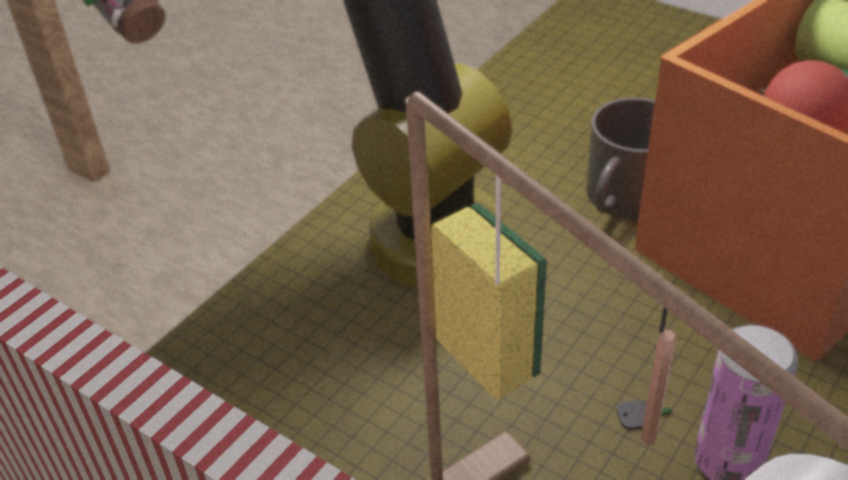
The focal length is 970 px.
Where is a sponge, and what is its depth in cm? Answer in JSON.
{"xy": [484, 307], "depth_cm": 53.9}
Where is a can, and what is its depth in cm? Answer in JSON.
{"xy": [742, 411], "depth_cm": 69.3}
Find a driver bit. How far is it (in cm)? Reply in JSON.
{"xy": [658, 386], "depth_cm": 42.6}
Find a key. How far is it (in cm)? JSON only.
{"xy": [634, 414], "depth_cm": 80.8}
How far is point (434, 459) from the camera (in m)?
0.713
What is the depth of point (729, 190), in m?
0.826
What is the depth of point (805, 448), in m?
0.780
